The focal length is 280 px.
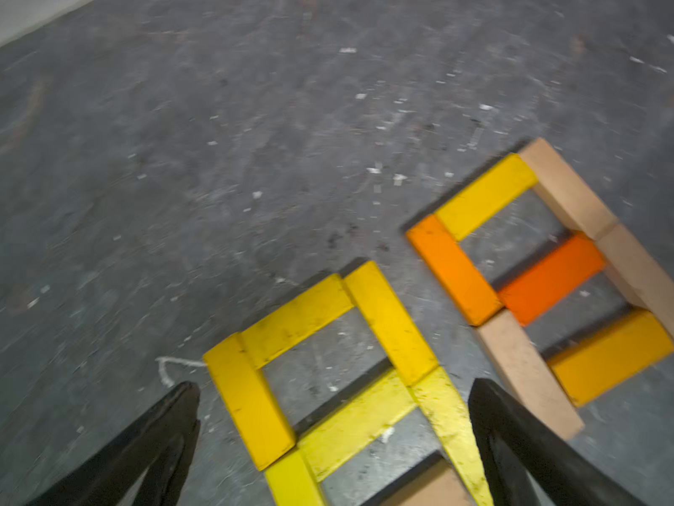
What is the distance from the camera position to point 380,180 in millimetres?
259

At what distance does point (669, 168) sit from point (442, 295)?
240 millimetres

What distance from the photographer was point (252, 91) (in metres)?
0.280

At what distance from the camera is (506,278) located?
0.244 meters

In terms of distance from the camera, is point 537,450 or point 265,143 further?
point 265,143

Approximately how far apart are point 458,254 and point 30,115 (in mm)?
441

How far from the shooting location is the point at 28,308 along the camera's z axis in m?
0.249

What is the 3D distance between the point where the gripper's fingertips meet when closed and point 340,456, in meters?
0.144

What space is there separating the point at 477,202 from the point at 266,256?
18.8cm

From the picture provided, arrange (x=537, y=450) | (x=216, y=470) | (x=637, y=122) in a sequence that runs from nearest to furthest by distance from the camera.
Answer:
(x=537, y=450)
(x=216, y=470)
(x=637, y=122)

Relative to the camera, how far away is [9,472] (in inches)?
8.92

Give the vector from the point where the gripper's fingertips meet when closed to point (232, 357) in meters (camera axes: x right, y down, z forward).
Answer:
(-0.080, 0.029, 0.124)

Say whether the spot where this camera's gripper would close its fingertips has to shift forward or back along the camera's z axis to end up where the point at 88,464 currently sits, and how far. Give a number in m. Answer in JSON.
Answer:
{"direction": "back", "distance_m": 0.034}

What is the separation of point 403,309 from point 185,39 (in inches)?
13.43

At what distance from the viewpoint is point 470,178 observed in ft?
0.848

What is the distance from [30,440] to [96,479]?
278 millimetres

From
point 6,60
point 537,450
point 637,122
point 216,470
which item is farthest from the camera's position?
point 6,60

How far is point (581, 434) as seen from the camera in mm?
224

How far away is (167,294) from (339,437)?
17.9 centimetres

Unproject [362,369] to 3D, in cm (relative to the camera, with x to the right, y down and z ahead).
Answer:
(2.0, 8.7, 23.1)

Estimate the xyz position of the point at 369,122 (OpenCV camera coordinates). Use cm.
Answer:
(3.1, -11.8, 27.0)

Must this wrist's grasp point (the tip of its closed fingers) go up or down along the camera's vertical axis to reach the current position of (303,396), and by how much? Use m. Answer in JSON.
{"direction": "down", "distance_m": 0.059}

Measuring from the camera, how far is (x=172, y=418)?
3.23 inches

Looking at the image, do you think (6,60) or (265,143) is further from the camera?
(6,60)

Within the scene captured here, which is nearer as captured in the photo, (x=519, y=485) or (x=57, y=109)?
(x=519, y=485)

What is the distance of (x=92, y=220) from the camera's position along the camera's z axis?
26.1cm

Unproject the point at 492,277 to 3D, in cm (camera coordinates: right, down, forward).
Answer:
(13.3, 1.9, 24.4)
